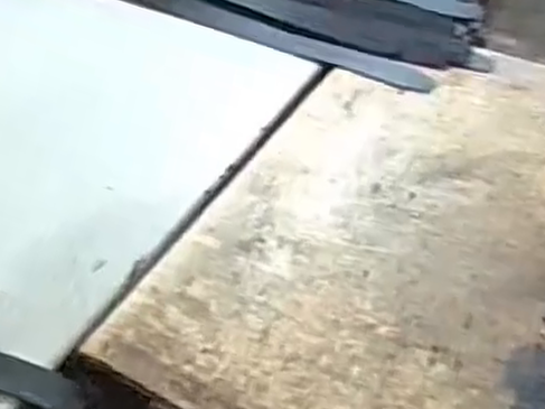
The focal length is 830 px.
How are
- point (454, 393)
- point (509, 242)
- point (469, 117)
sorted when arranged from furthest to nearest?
point (469, 117) > point (509, 242) > point (454, 393)

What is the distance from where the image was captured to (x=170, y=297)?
77.6 centimetres

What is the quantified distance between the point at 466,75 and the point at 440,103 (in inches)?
2.63

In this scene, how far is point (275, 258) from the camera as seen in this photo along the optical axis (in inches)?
31.72

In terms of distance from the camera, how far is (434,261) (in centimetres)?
79.1

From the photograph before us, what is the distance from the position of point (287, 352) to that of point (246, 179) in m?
0.227

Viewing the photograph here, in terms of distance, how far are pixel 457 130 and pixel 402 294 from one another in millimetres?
238

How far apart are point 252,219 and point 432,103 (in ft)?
0.859

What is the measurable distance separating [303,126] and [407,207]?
0.167m

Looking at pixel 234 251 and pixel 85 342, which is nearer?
pixel 85 342

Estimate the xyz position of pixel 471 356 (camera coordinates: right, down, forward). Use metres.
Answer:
(0.168, 0.128, 0.720)

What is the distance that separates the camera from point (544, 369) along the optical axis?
709 millimetres

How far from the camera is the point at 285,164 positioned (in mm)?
899

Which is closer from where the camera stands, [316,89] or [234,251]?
[234,251]

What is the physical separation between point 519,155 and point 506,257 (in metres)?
0.151

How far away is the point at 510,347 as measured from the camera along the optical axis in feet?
2.370

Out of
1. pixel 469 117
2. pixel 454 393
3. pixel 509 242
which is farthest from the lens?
pixel 469 117

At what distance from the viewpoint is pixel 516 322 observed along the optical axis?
73.9cm

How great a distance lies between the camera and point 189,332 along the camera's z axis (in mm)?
750

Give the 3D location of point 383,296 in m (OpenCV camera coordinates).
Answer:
(0.100, 0.082, 0.764)

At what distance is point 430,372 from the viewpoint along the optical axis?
711mm

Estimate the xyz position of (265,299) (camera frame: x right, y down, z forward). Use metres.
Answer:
(-0.007, 0.087, 0.774)

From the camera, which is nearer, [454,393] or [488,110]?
[454,393]
